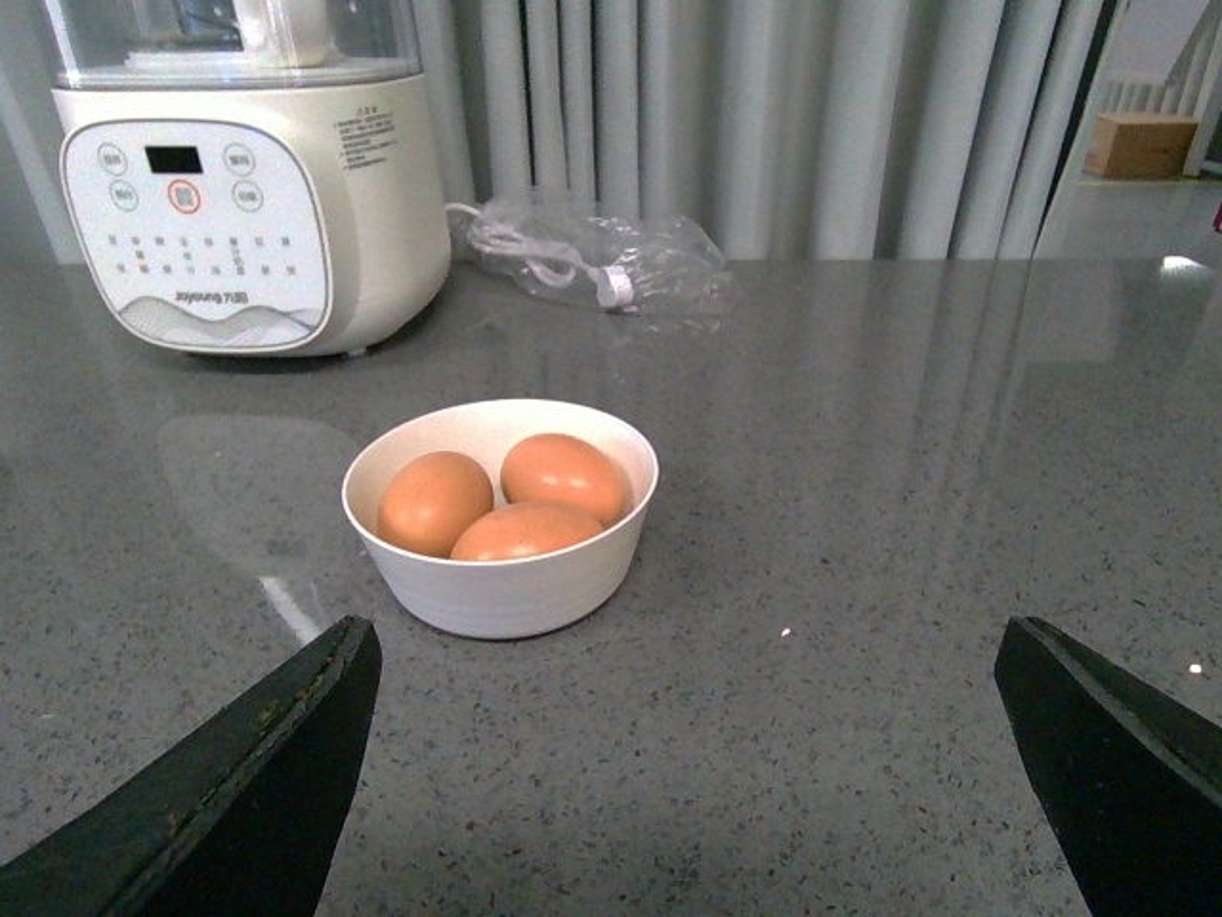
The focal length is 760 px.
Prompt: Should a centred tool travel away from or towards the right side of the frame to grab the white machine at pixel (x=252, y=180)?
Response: Away from.

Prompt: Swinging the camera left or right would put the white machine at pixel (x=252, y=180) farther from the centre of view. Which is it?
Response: Right.

